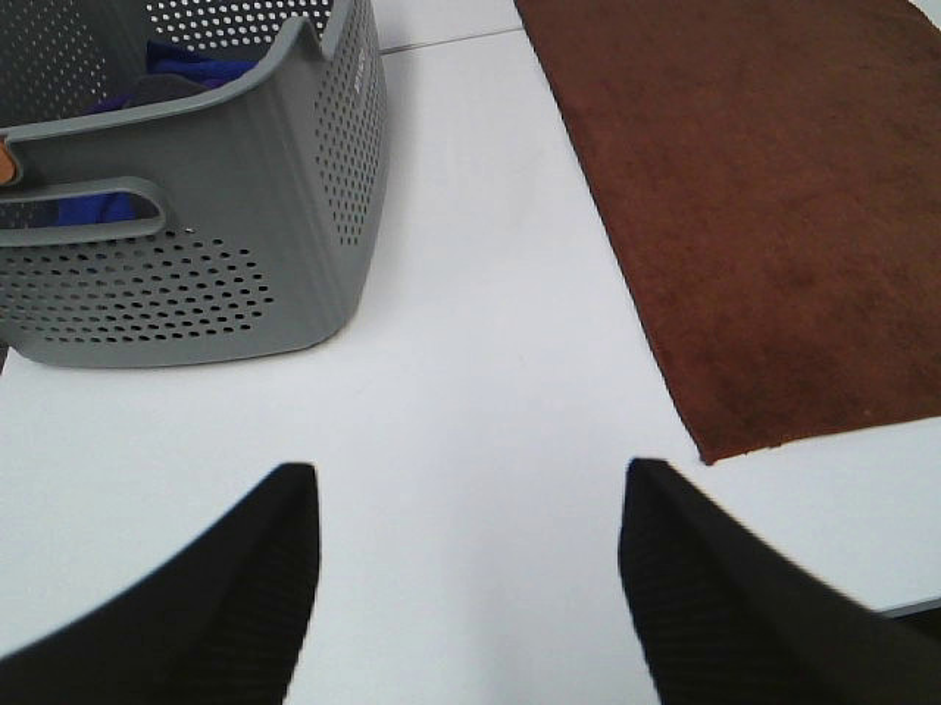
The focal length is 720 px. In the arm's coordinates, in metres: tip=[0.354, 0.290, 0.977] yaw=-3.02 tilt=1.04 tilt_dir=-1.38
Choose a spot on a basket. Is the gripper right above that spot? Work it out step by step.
Basket: pixel (222, 281)
Spot straight below the gripper: below the picture
Offset right in the picture ≈ -0.152 m
Offset up in the picture ≈ 0.218 m
Picture right, in the arm's axes = (cos(yaw), sin(yaw)) = (cos(-3.02), sin(-3.02)) = (-0.993, -0.121)
Picture up, in the arm's axes = (-sin(yaw), cos(yaw)) = (0.121, -0.993)
Move = offset right · picture right + offset up · picture up = -0.152 · (-0.993, -0.121) + 0.218 · (0.121, -0.993) = (0.177, -0.198) m
Target = tip + move = (0.354, 0.290) + (0.177, -0.198) = (0.531, 0.092) m
Distance to move = √(0.177² + (-0.198)²) = 0.266 m
Lined up (within 0.02 m)? 0.266 ≥ 0.02, so no
